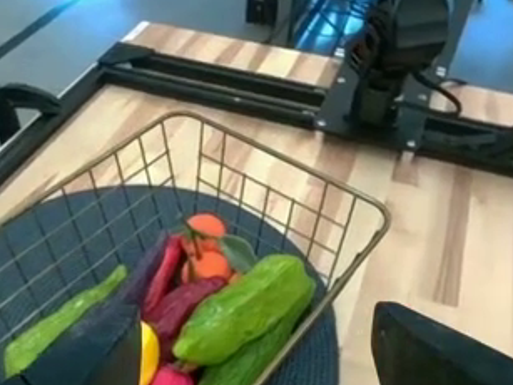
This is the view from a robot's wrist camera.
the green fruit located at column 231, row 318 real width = 4.5 cm
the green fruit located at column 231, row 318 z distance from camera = 40.0 cm
